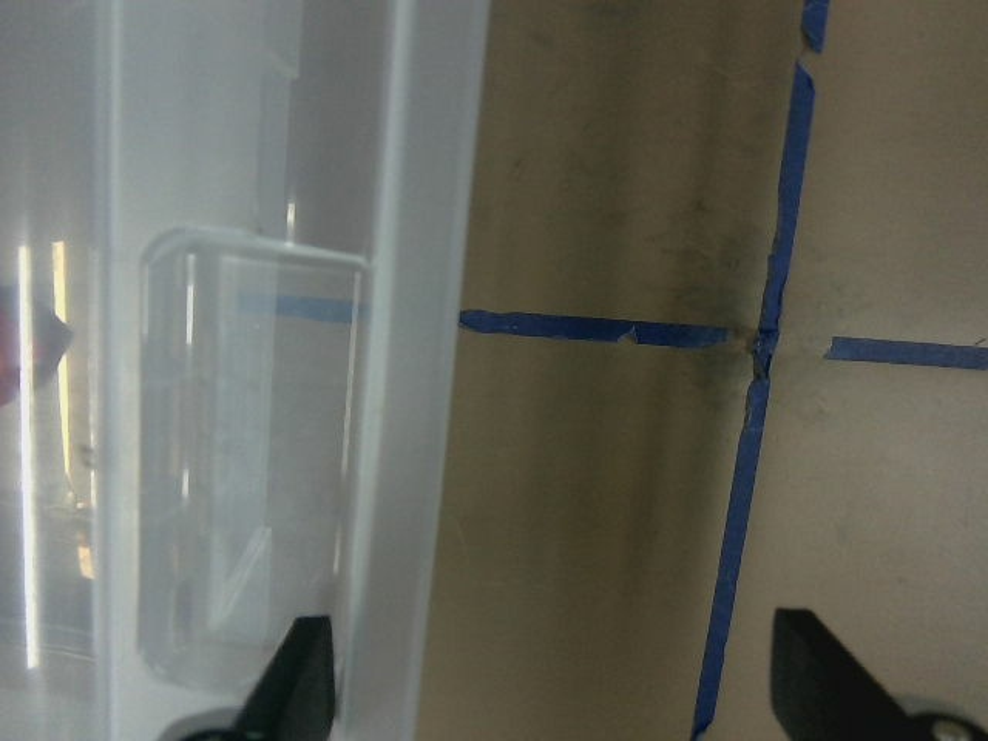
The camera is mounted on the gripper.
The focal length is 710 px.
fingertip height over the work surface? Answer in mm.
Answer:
162 mm
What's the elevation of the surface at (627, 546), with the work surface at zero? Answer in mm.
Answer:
0 mm
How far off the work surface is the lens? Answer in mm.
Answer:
306 mm
